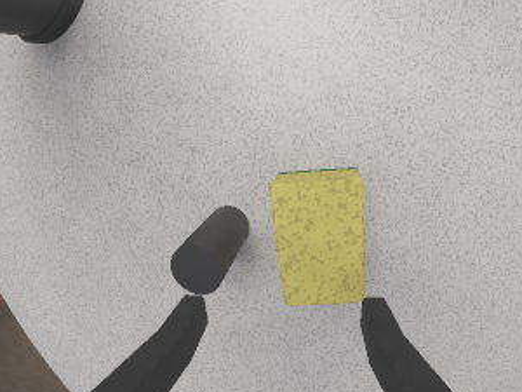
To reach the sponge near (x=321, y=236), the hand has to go right.
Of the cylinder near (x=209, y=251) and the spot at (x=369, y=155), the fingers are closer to the cylinder near (x=209, y=251).
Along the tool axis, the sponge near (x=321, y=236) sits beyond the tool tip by 3.6 inches.
